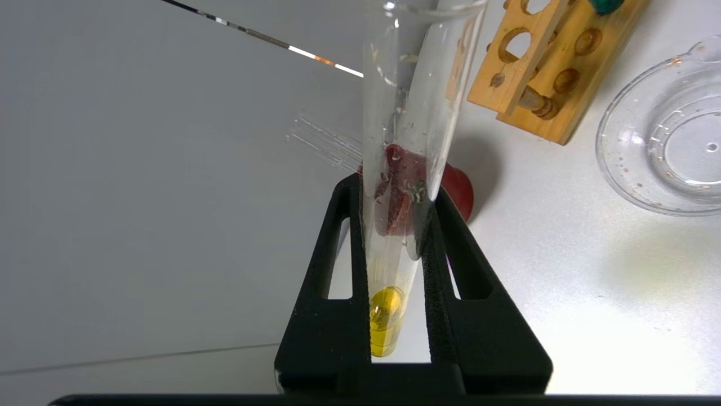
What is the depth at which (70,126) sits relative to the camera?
1.060ft

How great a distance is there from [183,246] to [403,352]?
0.280 m

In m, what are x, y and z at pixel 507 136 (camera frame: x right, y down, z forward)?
(0.137, -0.058, 0.330)

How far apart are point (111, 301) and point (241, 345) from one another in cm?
19.2

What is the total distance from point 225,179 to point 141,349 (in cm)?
25.0

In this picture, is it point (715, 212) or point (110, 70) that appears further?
point (110, 70)

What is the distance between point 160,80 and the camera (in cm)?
33.9

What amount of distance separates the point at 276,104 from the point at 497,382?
37.9 centimetres

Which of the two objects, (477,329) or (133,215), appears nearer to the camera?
(477,329)

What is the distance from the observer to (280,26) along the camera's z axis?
1.197ft

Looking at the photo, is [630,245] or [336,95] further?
[336,95]

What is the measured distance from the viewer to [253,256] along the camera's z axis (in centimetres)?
47.4

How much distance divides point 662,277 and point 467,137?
197 millimetres

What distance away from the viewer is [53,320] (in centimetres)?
39.0

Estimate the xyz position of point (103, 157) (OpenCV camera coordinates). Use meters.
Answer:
(-0.242, -0.041, 0.345)

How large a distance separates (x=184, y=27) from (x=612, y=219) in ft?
1.264

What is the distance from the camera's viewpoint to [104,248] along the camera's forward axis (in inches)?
15.04

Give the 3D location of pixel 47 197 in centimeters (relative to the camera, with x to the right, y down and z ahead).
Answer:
(-29.1, -0.3, 33.8)

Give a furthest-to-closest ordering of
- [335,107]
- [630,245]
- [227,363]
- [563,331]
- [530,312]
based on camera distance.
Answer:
[227,363] → [335,107] → [530,312] → [563,331] → [630,245]

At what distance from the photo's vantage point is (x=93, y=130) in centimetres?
33.2

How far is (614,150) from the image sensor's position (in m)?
0.233

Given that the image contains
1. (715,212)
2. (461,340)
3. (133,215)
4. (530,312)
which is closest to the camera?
(461,340)

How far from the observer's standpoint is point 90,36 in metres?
0.302
